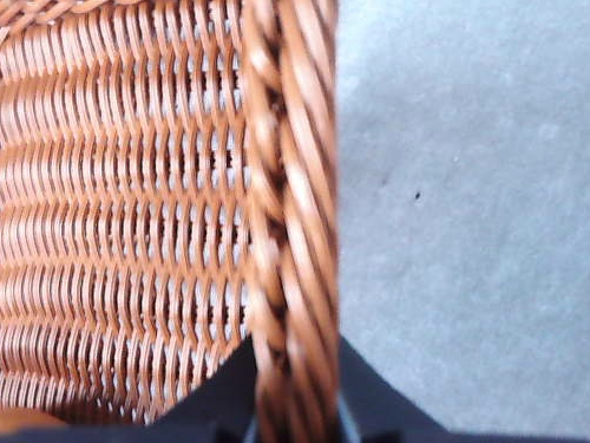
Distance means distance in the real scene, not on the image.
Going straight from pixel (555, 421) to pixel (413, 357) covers 8 cm.
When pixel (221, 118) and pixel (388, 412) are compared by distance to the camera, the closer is pixel (388, 412).
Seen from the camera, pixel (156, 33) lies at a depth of 19 cm.
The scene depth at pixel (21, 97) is 22 cm.
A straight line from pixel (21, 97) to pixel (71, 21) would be 4 cm long.
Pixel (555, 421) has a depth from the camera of 28 cm.
